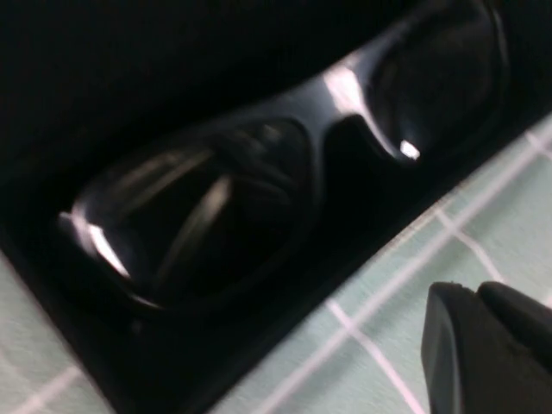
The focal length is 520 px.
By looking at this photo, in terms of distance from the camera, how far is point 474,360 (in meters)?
0.08

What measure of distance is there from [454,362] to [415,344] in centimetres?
8.4

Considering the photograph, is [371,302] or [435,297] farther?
[371,302]

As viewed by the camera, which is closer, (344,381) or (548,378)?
(548,378)

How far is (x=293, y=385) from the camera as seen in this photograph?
0.473 feet

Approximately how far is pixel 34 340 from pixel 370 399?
91mm

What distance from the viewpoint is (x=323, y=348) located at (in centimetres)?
14.8

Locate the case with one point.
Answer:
(104, 346)

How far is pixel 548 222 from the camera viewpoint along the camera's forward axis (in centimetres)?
17.5

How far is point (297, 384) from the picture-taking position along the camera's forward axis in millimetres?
144

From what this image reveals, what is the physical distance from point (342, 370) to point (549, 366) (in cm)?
7.8

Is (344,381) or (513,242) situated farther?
(513,242)

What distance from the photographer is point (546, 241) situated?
0.569 feet

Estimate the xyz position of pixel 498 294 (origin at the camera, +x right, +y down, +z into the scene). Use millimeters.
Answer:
(46, 16, 106)

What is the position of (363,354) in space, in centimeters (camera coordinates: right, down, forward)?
(2.6, 4.0, 15.1)

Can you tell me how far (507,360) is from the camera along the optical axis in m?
0.08

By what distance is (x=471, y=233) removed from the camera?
16.8 centimetres
